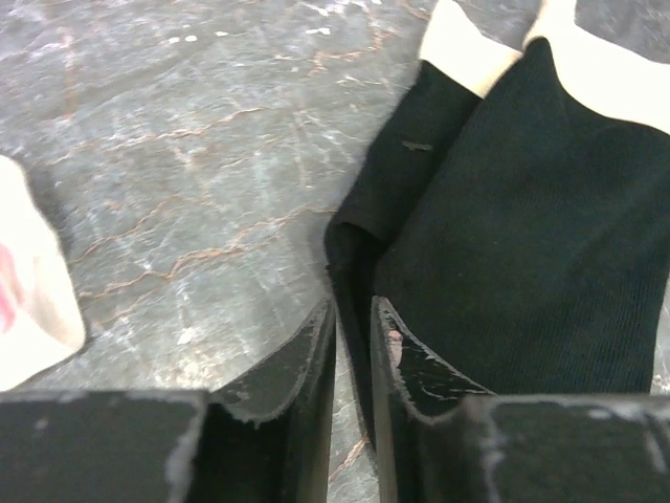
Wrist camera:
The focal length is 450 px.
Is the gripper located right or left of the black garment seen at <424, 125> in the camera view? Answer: Left
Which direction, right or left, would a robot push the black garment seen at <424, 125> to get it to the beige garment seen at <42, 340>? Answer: Left
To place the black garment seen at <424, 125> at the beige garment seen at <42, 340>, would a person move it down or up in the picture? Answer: Down
